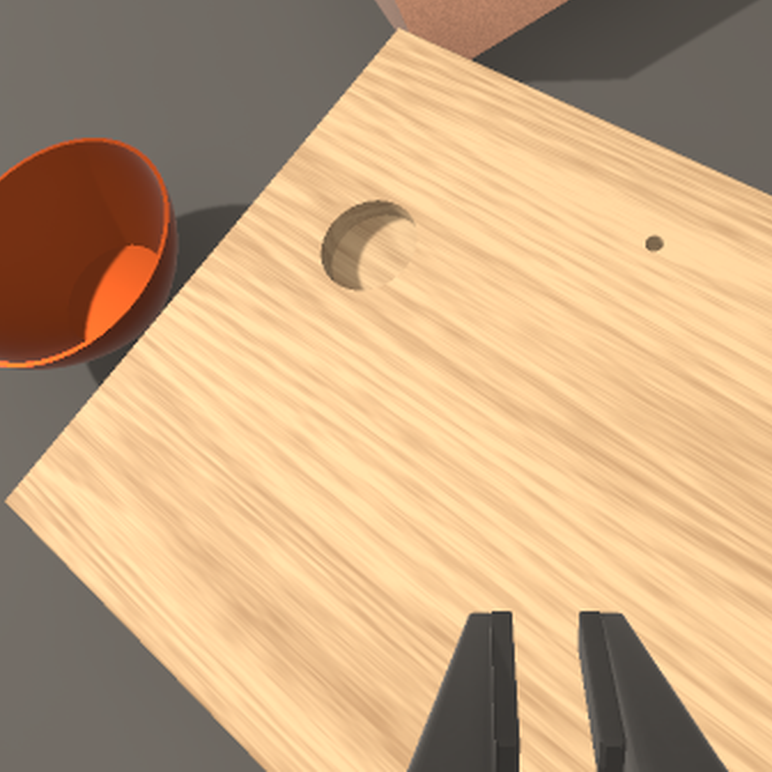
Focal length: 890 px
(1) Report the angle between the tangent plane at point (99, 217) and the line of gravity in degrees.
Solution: 37
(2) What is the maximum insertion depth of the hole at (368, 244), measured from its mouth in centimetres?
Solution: 0.8
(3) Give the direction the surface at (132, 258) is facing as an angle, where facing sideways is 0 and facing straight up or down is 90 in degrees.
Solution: 89
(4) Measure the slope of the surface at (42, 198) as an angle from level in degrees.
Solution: 62
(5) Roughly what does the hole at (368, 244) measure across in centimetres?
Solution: 2.7
